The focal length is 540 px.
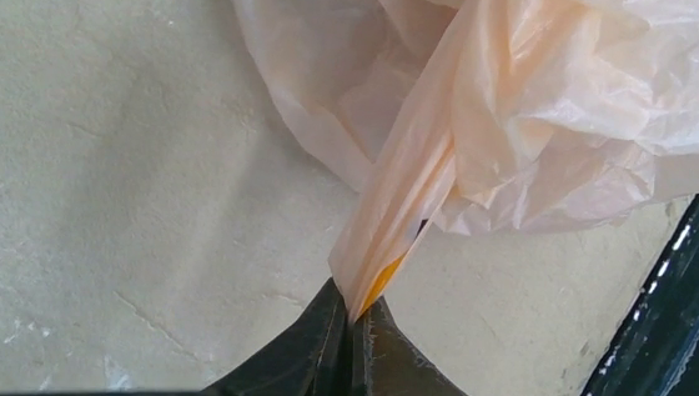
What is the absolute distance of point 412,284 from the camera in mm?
258

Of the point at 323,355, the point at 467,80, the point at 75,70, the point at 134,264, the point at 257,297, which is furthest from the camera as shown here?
the point at 257,297

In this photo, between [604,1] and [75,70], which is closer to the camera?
[604,1]

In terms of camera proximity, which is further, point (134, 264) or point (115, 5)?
point (134, 264)

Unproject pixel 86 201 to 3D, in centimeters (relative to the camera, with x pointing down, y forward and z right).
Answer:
(0.1, 19.7, -9.4)

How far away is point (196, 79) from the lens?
7.92 inches

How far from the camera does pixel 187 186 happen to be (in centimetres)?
20.9

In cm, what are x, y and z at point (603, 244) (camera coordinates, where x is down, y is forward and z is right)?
(2.7, 30.3, 14.8)

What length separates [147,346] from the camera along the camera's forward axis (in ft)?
0.710

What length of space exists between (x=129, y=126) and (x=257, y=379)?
0.468 feet

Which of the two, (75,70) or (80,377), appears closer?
(75,70)

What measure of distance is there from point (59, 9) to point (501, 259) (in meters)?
0.218

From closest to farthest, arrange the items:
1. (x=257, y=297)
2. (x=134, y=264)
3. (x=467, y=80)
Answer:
(x=467, y=80)
(x=134, y=264)
(x=257, y=297)

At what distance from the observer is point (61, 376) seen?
20.6 cm

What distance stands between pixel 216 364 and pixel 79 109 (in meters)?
0.114

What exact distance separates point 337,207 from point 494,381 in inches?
5.66

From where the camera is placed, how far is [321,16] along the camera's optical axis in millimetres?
208

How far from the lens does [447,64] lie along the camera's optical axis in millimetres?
119

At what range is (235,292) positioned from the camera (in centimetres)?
22.5

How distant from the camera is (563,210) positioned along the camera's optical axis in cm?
16.4

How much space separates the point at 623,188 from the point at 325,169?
4.61 inches

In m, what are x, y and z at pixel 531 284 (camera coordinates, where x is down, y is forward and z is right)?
(0.047, 0.288, 0.100)

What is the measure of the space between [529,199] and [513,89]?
0.054 meters
